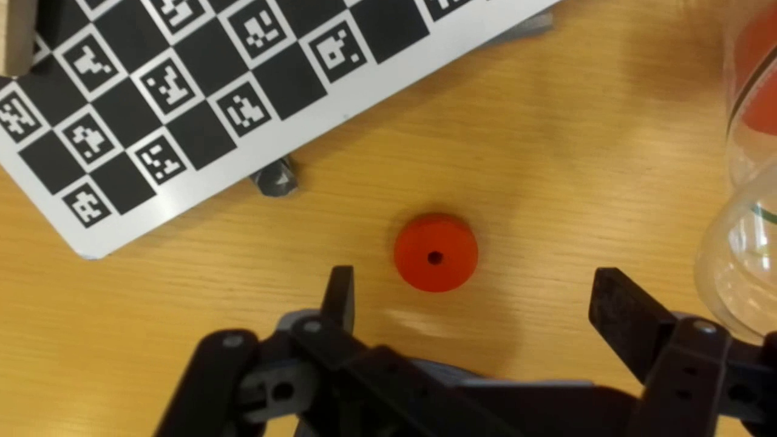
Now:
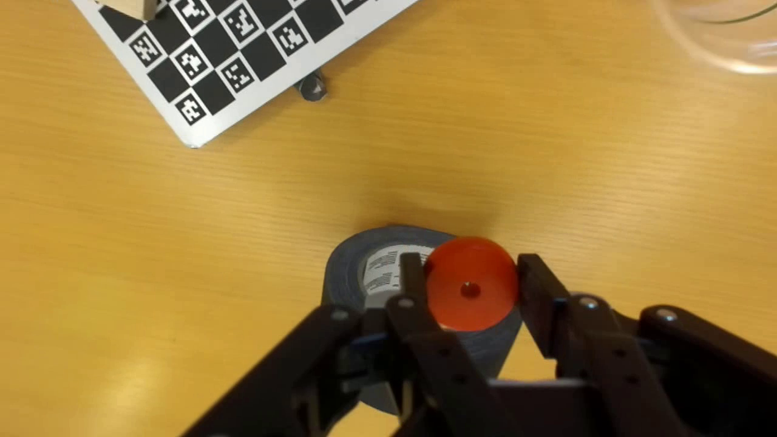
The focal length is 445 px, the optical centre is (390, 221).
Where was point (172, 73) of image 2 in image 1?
[58, 153]
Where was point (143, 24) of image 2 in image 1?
[12, 81]
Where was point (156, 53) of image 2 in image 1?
[33, 124]
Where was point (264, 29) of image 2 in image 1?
[204, 97]
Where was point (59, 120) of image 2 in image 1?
out of view
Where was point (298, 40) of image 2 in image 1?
[257, 115]
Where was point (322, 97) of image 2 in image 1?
[290, 191]
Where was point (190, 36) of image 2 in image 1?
[88, 102]
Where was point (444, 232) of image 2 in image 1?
[452, 364]
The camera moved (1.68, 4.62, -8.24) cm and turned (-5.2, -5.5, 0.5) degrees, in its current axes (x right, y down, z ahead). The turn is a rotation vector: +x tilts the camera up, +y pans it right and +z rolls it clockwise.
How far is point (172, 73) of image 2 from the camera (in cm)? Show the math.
In image 1: (58, 153)
Lens distortion: small
Without the rotation = (58, 153) rotated by (5.2, 5.5, -0.5) degrees = (115, 119)
Shift in x = 115 − 172 = -57 px
Pixels from centre = 115 − 390 = -275 px
Depth = (focal length × move right − pixels from centre × move ahead) ÷ shift = (445 × 1.68 − (-275) × (-8.24)) ÷ (-57) = (747.6 − 2266) ÷ (-57) = -1518.4 ÷ (-57) = 26.6 cm
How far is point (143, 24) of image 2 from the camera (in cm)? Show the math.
In image 1: (12, 81)
Lens distortion: small
Without the rotation = (12, 81) rotated by (5.2, 5.5, -0.5) degrees = (69, 50)
Shift in x = 69 − 143 = -74 px
Pixels from centre = 69 − 390 = -321 px
Depth = (focal length × move right − pixels from centre × move ahead) ÷ shift = (445 × 1.68 − (-321) × (-8.24)) ÷ (-74) = (747.6 − 2645.04) ÷ (-74) = -1897.44 ÷ (-74) = 25.6 cm
